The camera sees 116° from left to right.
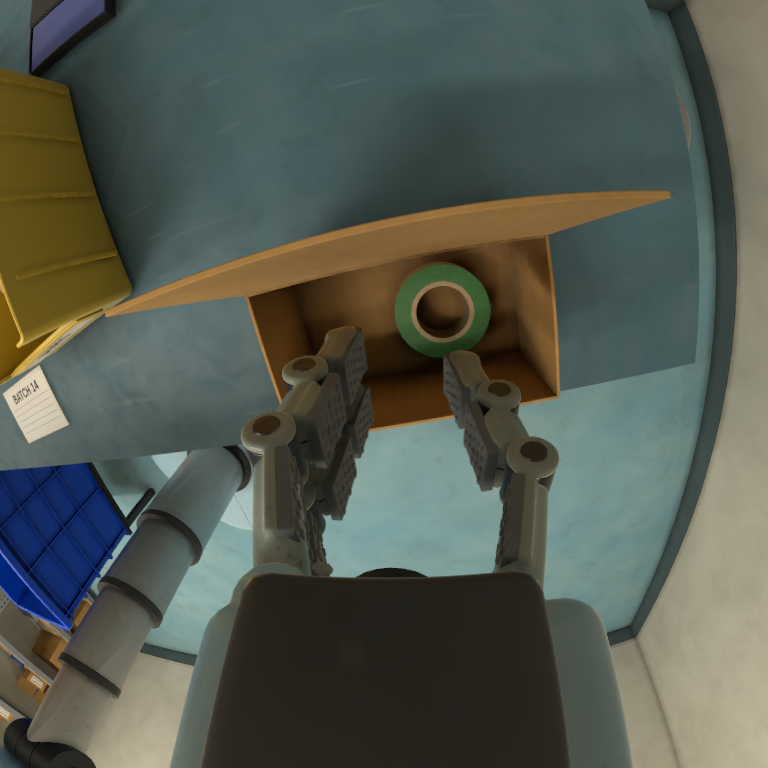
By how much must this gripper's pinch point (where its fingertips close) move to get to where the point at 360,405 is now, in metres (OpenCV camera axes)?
(-0.017, 0.008, -0.002)

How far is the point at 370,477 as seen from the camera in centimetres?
126.1

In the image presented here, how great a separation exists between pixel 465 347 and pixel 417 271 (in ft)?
0.195

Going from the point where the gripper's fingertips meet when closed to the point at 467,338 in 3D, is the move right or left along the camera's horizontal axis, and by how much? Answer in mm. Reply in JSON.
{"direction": "right", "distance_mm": 47}

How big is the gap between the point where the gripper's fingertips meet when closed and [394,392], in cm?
10.2

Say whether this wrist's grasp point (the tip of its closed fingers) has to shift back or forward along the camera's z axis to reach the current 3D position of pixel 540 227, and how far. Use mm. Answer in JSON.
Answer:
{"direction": "back", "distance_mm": 23}

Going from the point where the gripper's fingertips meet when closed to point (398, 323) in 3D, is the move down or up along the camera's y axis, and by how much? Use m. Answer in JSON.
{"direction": "up", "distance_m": 0.039}

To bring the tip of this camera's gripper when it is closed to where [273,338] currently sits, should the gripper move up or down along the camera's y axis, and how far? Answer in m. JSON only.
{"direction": "up", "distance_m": 0.026}

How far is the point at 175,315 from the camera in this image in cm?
26.9

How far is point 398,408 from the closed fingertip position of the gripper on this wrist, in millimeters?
81

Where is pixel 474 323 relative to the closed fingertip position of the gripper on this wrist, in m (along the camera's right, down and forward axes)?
(0.050, -0.040, 0.094)

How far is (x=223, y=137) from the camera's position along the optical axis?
21.3 centimetres

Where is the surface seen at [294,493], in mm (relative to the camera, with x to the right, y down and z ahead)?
(-19, 24, 78)

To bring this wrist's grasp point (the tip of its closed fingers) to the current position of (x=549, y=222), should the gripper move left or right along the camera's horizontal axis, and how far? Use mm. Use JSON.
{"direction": "right", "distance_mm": 46}

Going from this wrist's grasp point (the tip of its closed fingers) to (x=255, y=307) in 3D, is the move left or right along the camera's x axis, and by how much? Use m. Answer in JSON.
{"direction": "left", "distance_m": 0.076}

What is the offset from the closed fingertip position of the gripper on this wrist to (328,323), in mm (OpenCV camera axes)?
(-48, -43, 119)

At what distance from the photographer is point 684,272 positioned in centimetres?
22.9

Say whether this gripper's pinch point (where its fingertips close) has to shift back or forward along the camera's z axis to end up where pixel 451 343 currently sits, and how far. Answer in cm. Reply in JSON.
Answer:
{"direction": "forward", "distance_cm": 10.1}

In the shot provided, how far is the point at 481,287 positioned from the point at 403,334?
0.059 m

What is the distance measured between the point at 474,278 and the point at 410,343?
0.060 metres
